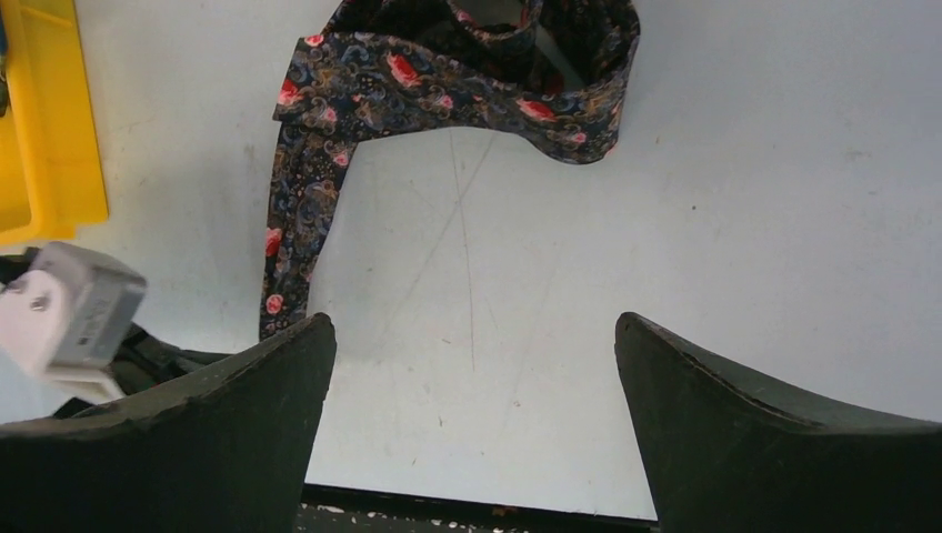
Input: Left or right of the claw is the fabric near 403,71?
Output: Left.
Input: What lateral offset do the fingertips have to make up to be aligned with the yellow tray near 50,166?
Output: Left by 343 millimetres.
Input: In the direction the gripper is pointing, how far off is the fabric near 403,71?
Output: About 174 millimetres.
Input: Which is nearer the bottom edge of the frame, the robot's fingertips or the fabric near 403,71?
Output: The robot's fingertips.
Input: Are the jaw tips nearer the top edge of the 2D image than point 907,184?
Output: No.
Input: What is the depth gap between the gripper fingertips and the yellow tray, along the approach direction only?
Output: About 225 millimetres.
